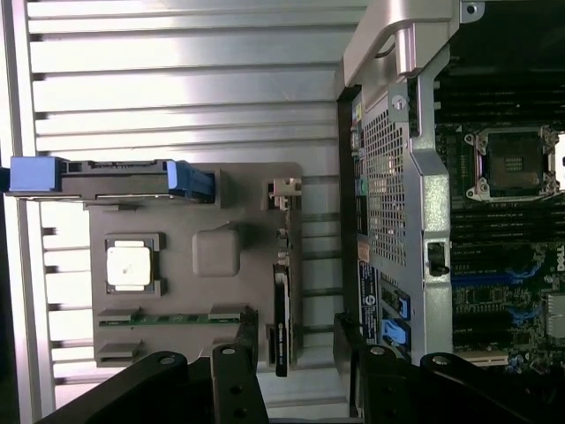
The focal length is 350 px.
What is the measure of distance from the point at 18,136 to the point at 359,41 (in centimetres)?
35.1

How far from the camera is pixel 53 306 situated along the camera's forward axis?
36.6cm

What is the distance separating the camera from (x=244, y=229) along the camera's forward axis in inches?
14.27

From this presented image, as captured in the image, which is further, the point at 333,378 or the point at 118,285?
the point at 333,378

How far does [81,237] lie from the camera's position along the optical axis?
0.364m

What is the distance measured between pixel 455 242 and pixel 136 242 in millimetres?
322

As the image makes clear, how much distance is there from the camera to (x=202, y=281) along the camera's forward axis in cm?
36.3

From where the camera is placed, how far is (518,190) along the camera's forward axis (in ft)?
1.161

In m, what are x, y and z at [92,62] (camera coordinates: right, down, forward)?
(-0.199, -0.161, 0.360)

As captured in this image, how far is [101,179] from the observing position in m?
0.208

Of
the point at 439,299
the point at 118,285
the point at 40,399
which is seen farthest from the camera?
the point at 40,399

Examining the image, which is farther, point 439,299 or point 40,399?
point 40,399

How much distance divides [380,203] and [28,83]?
0.376 m

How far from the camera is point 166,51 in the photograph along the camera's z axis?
1.185 ft

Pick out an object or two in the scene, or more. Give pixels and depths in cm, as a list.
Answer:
- gpu [281, 313]: 28.9 cm
- holder [195, 291]: 36.3 cm

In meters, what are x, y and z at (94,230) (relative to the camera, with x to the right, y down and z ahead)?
(-0.193, 0.015, 0.356)

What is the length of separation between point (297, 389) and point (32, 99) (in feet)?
1.369

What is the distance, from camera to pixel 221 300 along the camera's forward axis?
364mm
